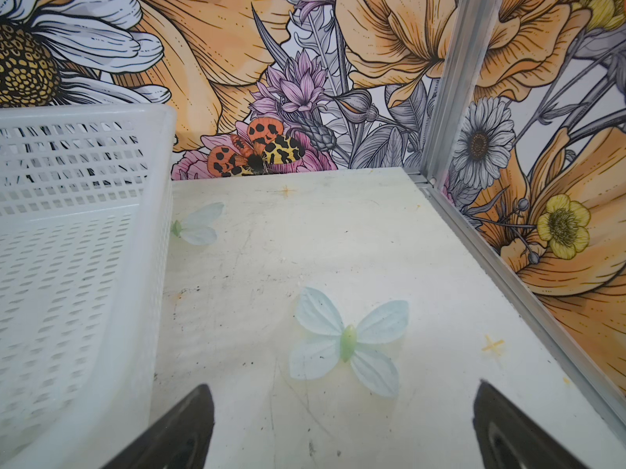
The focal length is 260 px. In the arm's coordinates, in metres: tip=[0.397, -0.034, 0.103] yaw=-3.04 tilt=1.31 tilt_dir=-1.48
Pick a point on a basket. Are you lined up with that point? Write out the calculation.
Basket: pixel (77, 114)
Spot straight below the gripper: (334, 466)
Offset right in the picture ≈ -0.273 m
Offset up in the picture ≈ 0.259 m
Picture right, in the arm's axes = (cos(yaw), sin(yaw)) = (cos(-3.04), sin(-3.04)) = (-0.995, -0.101)
Picture up, in the arm's axes = (-sin(yaw), cos(yaw)) = (0.101, -0.995)
Move = offset right × picture right + offset up × picture up = -0.273 × (-0.995, -0.101) + 0.259 × (0.101, -0.995) = (0.298, -0.230) m
New position = tip + move = (0.397, -0.034) + (0.298, -0.230) = (0.695, -0.264) m
Distance to move = √(0.298² + (-0.230)²) = 0.376 m
Lined up (within 0.02 m)? 0.376 ≥ 0.02, so no
